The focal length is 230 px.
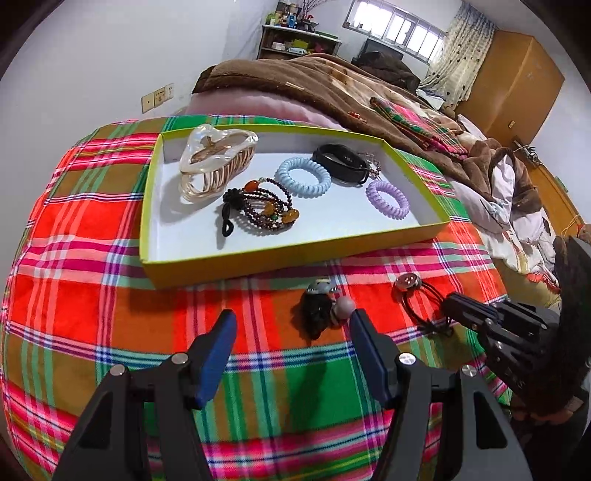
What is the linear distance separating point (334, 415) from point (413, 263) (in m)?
0.153

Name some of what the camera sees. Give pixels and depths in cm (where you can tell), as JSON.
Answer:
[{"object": "purple coil tie", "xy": [388, 198]}, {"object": "teal bead", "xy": [417, 296], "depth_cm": 17.6}, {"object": "dark bead bracelet", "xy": [262, 213]}, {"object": "yellow-green tray", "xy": [296, 255], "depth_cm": 14.4}, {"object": "blue coil tie", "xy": [303, 178]}, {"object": "black band", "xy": [342, 163]}]

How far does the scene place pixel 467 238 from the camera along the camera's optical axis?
0.253m

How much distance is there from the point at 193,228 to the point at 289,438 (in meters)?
0.155

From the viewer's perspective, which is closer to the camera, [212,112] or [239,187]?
[239,187]

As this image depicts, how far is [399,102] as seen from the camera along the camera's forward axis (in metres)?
0.798

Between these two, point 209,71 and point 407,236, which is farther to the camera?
point 209,71

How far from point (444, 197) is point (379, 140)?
145 millimetres

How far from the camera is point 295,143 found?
23.8 cm

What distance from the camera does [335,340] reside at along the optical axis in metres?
0.139

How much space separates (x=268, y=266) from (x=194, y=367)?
3.32 inches

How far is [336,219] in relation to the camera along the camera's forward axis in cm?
19.6

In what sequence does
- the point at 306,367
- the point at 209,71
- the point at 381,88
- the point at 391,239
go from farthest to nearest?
the point at 381,88, the point at 209,71, the point at 391,239, the point at 306,367

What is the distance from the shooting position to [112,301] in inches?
4.42

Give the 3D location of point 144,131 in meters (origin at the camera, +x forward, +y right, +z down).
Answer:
(0.212, -0.187, -0.155)

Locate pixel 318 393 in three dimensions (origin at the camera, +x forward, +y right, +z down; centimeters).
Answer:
(11.8, 1.6, 8.4)

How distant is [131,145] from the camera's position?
0.196 m

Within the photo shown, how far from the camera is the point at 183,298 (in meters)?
0.131
